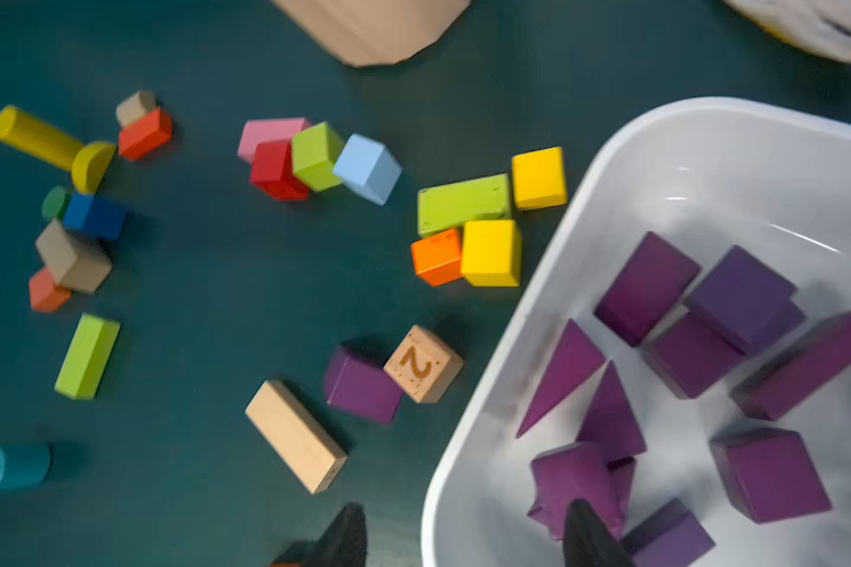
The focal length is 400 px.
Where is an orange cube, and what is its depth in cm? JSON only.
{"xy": [434, 251], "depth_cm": 24.1}
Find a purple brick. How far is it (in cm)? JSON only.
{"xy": [652, 281], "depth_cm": 20.0}
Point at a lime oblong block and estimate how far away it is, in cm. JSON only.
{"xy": [81, 372], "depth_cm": 32.9}
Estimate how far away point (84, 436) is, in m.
0.333
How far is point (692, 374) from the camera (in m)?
0.182
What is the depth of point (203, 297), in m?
0.328
